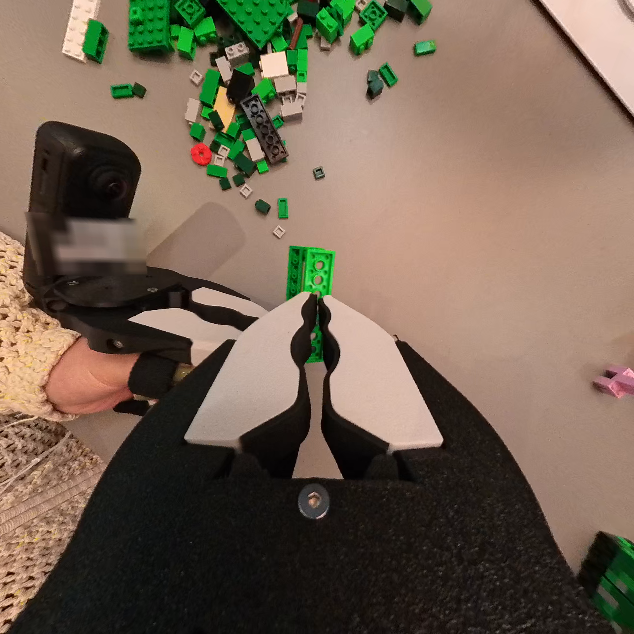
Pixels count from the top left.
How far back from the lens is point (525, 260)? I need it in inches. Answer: About 9.3 in
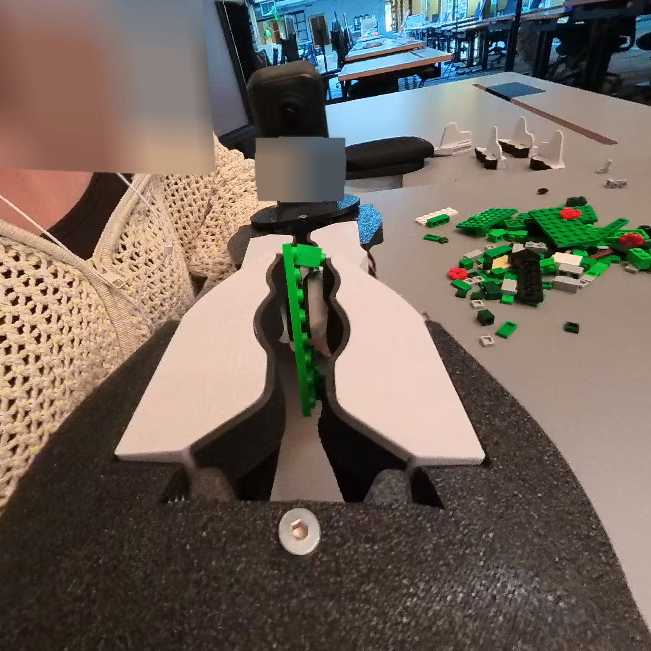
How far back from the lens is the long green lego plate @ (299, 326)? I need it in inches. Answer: About 5.0 in
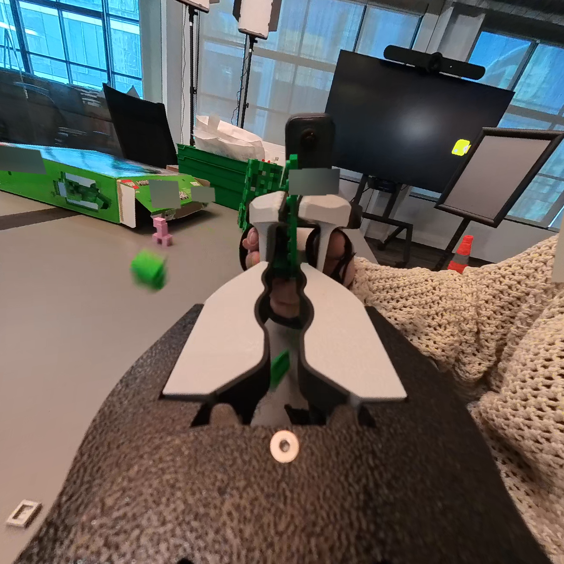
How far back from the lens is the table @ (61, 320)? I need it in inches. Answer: About 8.0 in
